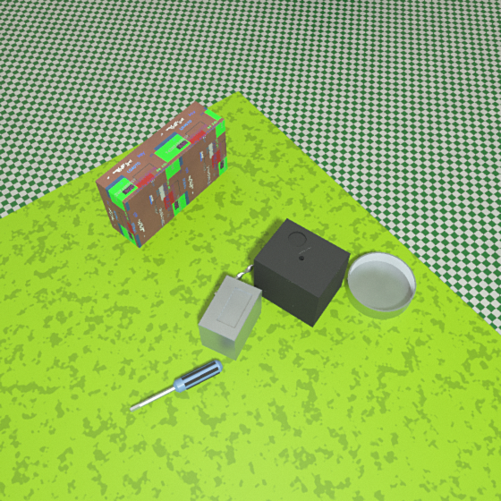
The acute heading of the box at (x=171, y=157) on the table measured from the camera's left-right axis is 50 degrees.
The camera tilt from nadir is 32 degrees.
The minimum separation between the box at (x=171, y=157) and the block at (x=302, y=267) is 13.2 centimeters.
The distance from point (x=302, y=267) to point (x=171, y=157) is 19.0 centimeters.
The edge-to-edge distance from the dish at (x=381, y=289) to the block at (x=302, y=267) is 0.4 centimeters.
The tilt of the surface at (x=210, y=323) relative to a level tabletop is 1 degree.
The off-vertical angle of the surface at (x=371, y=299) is 90 degrees.
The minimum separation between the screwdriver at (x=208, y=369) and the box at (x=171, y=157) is 16.7 centimeters.
